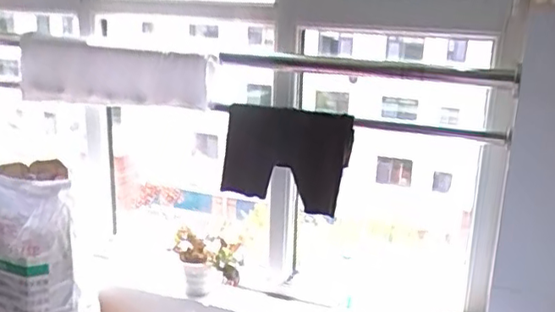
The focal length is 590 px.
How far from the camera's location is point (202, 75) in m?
1.539

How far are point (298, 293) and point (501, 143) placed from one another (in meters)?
0.759

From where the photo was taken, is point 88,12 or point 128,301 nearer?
point 88,12

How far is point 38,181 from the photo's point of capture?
4.913 feet

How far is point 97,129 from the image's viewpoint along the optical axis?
1991 mm

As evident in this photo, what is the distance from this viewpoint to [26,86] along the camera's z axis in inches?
70.35

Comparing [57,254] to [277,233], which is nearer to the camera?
[57,254]

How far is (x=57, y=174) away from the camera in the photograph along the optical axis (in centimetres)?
159.5

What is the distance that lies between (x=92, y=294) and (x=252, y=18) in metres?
1.105

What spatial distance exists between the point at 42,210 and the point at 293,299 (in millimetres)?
779

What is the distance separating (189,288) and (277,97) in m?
0.678

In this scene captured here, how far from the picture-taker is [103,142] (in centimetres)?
199.0

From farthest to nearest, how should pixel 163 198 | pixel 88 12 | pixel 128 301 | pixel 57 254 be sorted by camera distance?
pixel 128 301, pixel 163 198, pixel 88 12, pixel 57 254

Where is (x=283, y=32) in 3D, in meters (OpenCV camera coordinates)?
(0.016, -0.316, 1.522)

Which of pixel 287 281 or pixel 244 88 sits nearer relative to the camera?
pixel 244 88

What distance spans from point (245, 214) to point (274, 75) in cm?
41.6

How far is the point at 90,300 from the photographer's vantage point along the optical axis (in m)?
2.040

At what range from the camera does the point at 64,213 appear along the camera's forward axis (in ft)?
5.014

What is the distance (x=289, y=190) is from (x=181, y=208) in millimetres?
382

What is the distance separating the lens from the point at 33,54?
177.0cm

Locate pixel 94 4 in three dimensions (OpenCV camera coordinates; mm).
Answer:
(-528, -435, 1709)

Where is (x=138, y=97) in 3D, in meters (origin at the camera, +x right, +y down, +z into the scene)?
(-0.385, -0.160, 1.640)

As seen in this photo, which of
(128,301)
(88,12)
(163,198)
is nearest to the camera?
(88,12)
